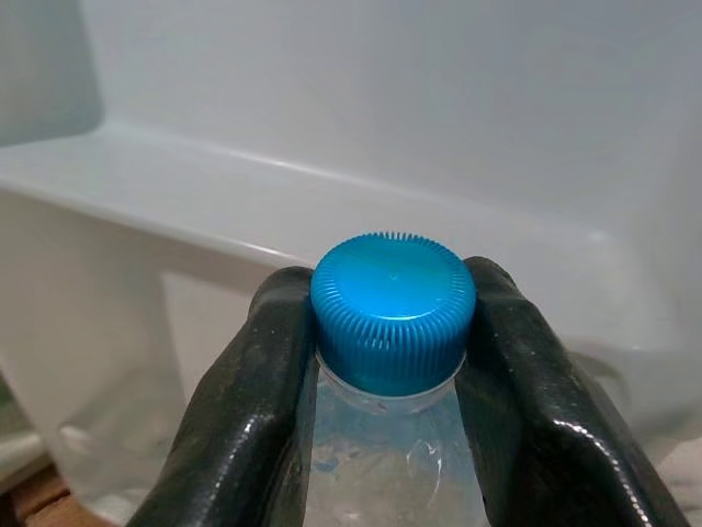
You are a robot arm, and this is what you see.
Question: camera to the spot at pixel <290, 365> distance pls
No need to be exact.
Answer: 6 centimeters

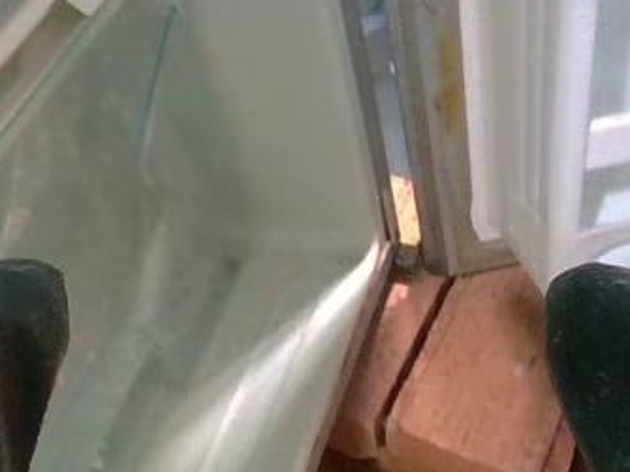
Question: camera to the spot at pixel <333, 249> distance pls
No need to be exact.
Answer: 50 centimeters

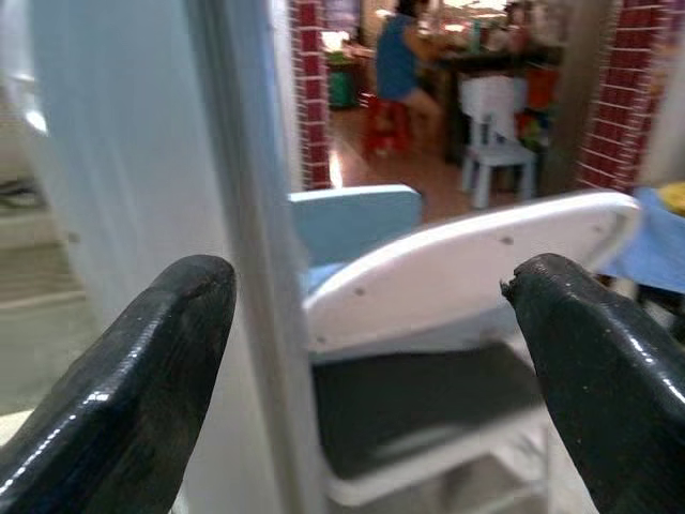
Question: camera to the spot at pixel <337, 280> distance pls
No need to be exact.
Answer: 36 centimeters

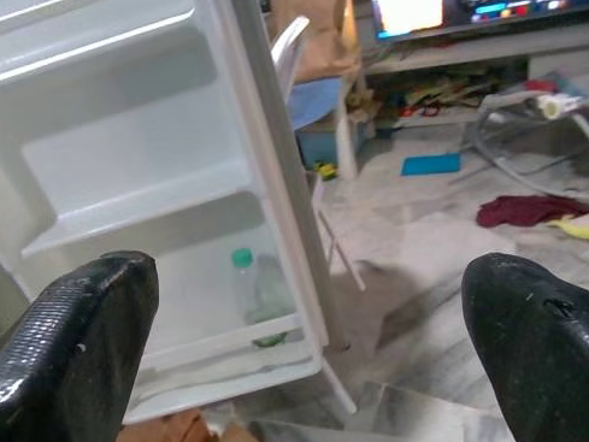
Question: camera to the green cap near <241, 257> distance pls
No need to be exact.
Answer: 71 centimeters

